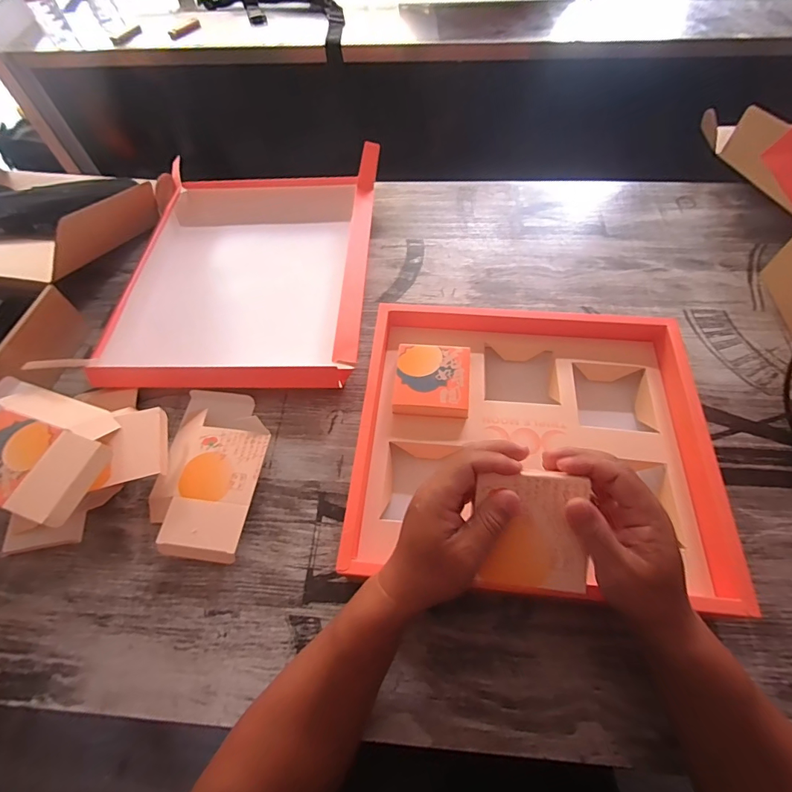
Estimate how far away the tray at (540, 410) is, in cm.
46.5
